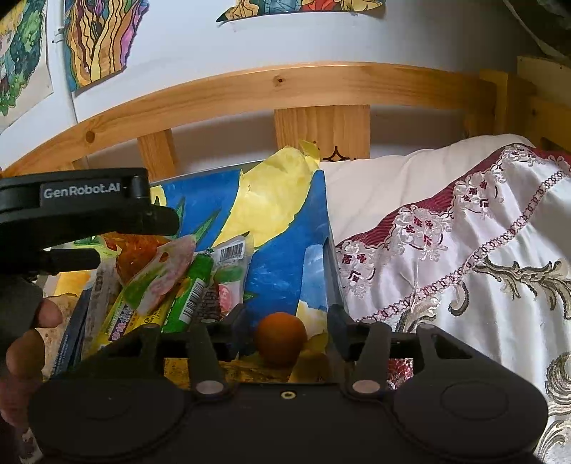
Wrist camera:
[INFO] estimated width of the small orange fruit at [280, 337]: 31 millimetres
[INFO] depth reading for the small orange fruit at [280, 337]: 155 millimetres
